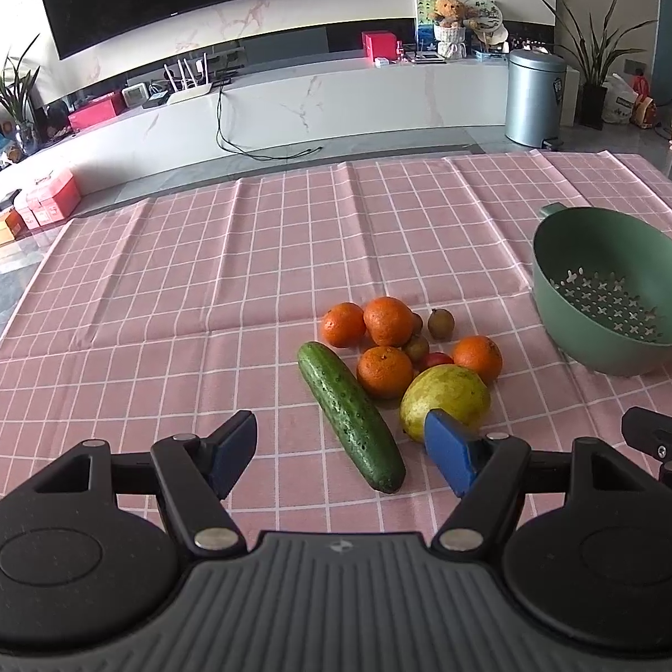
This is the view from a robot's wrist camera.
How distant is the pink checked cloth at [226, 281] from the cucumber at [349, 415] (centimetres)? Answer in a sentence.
In the real scene, the cucumber at [349, 415] and the pink checked cloth at [226, 281] are separated by 25.5 centimetres, point to point.
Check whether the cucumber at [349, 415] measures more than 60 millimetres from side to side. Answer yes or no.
no
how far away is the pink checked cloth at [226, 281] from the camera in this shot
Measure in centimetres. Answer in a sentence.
In this image, the depth of the pink checked cloth at [226, 281] is roughly 48.4 centimetres.
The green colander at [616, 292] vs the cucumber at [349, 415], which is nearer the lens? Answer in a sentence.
Out of the green colander at [616, 292] and the cucumber at [349, 415], closest to the camera is the cucumber.
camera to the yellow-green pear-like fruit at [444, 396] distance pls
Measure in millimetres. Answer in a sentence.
The camera sees the yellow-green pear-like fruit at [444, 396] at a depth of 282 millimetres.
